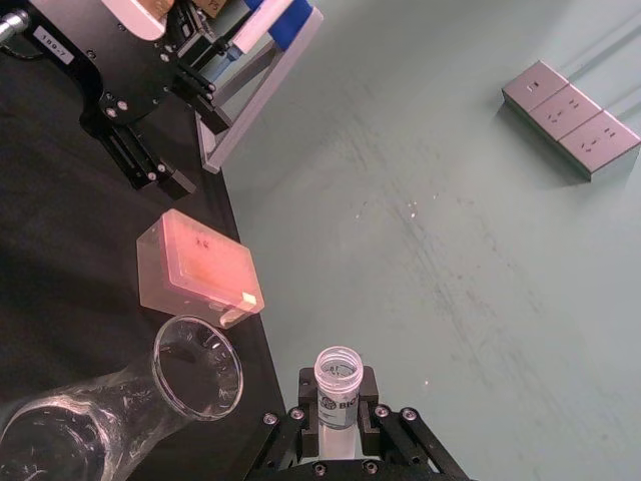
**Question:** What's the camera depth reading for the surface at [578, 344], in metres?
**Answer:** 0.599

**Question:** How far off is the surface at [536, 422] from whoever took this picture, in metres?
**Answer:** 0.596

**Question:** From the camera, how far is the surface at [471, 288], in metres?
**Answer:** 0.713

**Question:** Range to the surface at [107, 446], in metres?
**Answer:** 0.163

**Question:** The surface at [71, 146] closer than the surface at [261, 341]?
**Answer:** yes

